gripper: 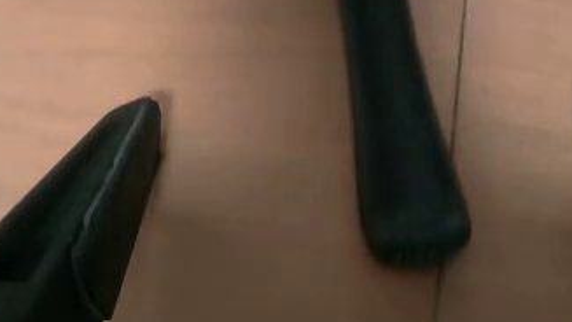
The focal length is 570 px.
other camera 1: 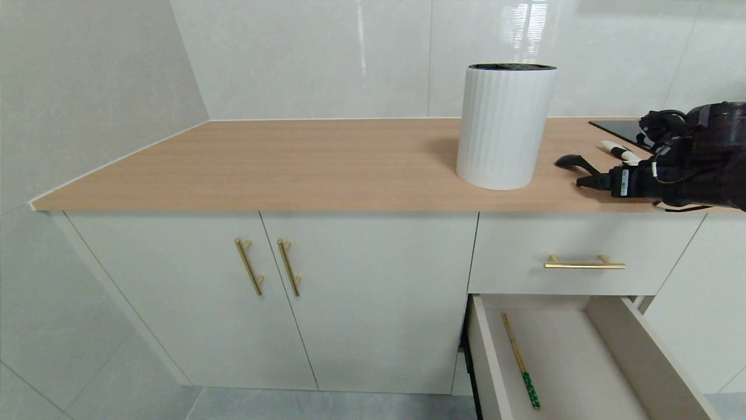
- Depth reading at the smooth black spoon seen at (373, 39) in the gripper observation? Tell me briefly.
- 14.1 cm.
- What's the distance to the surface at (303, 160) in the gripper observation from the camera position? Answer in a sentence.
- That's 14.2 cm.
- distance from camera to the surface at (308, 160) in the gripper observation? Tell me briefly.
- Approximately 14.2 cm.
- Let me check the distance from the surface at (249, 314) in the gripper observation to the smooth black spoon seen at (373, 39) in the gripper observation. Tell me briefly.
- ~7.2 cm
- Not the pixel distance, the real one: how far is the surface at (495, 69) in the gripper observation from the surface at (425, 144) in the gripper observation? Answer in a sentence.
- My estimate is 3.2 cm.
